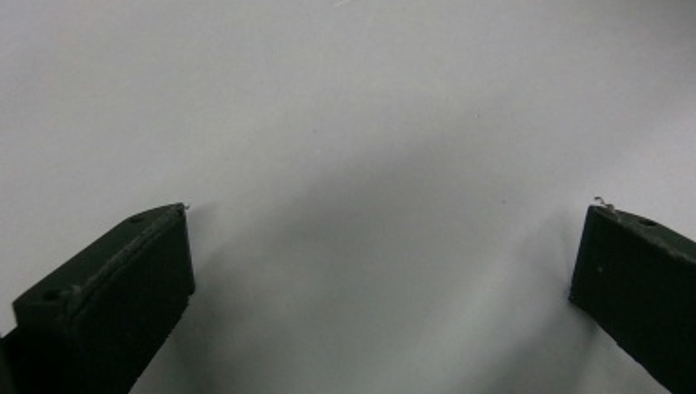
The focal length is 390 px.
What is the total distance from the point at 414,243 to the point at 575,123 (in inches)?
2.73

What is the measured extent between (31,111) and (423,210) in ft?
0.433

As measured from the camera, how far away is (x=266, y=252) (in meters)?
0.111

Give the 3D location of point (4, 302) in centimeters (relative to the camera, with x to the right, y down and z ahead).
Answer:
(-9.3, 2.9, 10.5)

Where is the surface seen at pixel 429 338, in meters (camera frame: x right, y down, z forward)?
(0.020, 0.036, 0.099)

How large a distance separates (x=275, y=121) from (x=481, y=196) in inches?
2.66

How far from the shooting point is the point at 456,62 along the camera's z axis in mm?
136

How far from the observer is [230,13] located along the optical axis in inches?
5.75

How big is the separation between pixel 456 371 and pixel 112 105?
0.432 ft

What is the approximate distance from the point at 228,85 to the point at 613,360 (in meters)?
0.136

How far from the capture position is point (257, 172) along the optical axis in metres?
0.119

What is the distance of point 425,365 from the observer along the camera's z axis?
0.315ft

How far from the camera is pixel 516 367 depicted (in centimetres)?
9.8

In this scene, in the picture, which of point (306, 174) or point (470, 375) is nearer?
point (470, 375)

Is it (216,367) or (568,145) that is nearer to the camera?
(216,367)

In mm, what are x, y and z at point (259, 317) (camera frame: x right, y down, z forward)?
(-23, 31, 102)

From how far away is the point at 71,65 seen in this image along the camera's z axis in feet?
0.457

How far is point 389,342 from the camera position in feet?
0.324

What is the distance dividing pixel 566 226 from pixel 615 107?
0.050 meters

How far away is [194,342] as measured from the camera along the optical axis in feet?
0.331
